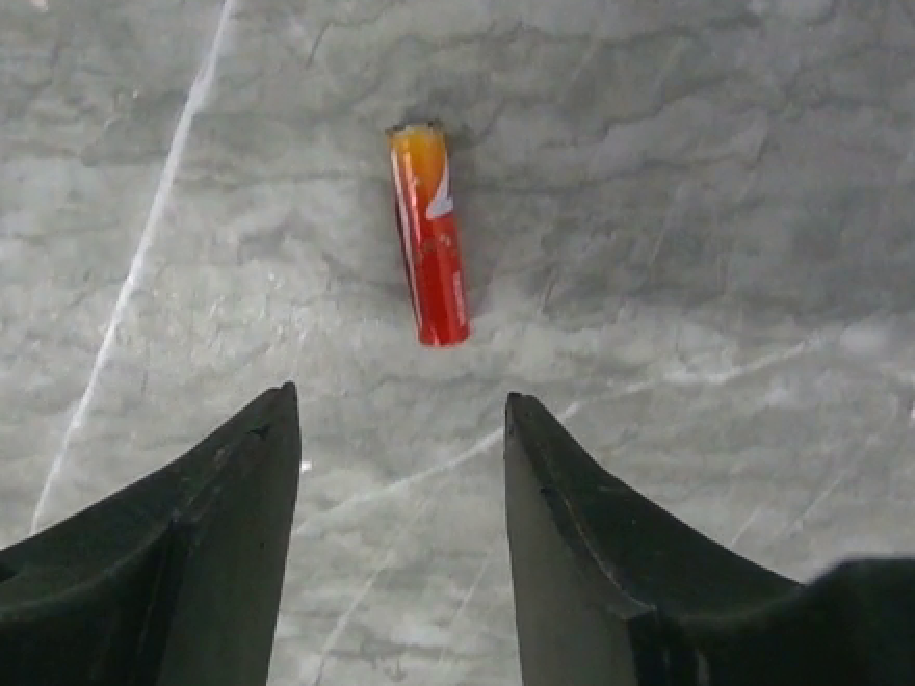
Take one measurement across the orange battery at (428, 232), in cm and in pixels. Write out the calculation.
Actual size ~ 4.2 cm
Edges: (413, 123), (444, 345)
Size in pixels = sqrt((444 - 413)**2 + (345 - 123)**2) = 224 px
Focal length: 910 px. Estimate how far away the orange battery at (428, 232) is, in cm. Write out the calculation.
Depth = focal length * actual size / size in pixels = 910 * 4.2 / 224 = 17.1 cm
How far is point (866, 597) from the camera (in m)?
0.032
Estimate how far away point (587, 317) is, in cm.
17.9
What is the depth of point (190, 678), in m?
0.082
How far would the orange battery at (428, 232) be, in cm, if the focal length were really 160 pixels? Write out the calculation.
Depth = focal length * actual size / size in pixels = 160 * 4.2 / 224 = 3.0 cm
